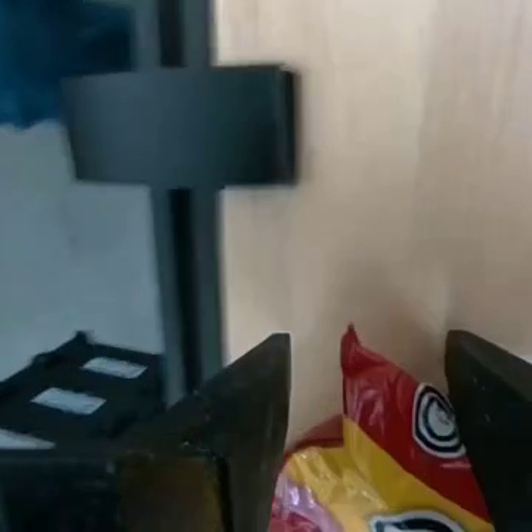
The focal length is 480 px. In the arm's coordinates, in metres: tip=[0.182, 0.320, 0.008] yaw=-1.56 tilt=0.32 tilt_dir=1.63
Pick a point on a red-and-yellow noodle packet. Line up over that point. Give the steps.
Red-and-yellow noodle packet: pixel (396, 442)
Going straight down, the gripper lands at: (367, 349)
Offset right in the image ≈ 0.010 m
Offset up in the image ≈ -0.008 m
Image right, in the arm's axes = (cos(yaw), sin(yaw)) = (cos(-1.56), sin(-1.56)) = (0.011, -1.000)
Image up, in the arm's axes = (-sin(yaw), cos(yaw)) = (1.000, 0.011)
Move = offset right × image right + offset up × image up = 0.010 × (0.011, -1.000) + (-0.008) × (1.000, 0.011) = (-0.008, -0.010) m
New position = tip + move = (0.182, 0.320) + (-0.008, -0.010) = (0.174, 0.310) m
Length of the move = √((-0.008)² + (-0.010)²) = 0.013 m
Already lined up (within 0.02 m)? 0.013 < 0.02, so yes
